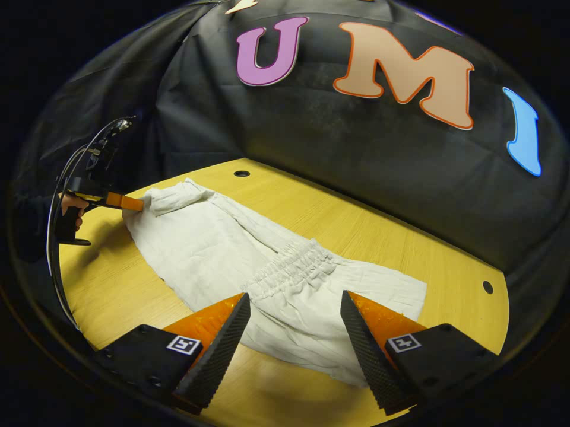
Is it more than 400 mm from the camera to the black cloth wall at x=330, y=149? True or false? -> True
Estimate the distance from the camera to the trousers at x=199, y=248. In millimeters, please. Use a full sentence. -> The camera's distance to the trousers at x=199, y=248 comes out to 305 mm.
Give me the depth of the elastic waistband at x=294, y=266. In millimeters, please. Use a full sentence. -> The depth of the elastic waistband at x=294, y=266 is 253 mm.
Which of these is closer to the viewer: the surface at x=398, y=340 or the surface at x=284, y=190? Use a full sentence. -> The nearer to the camera, of the surface at x=398, y=340 and the surface at x=284, y=190, is the surface at x=398, y=340.
Hey, which is nearer the camera, the surface at x=164, y=298 or the surface at x=383, y=318? Use a full sentence. -> In the comparison between the surface at x=164, y=298 and the surface at x=383, y=318, the closer to the camera is the surface at x=383, y=318.
Looking at this photo, would you say the surface at x=404, y=198 is nearer to the camera than the surface at x=277, y=333? True or false? -> False
Let me know the depth of the surface at x=164, y=109. In millimeters, please. Use a full sentence. -> Relative to the camera, the surface at x=164, y=109 sits at a depth of 673 mm.
How far do you reckon the elastic waistband at x=294, y=266 is from the trousers at x=199, y=248? In millimeters, please. Use a full sentence. -> From the elastic waistband at x=294, y=266 to the trousers at x=199, y=248 it is 172 mm.
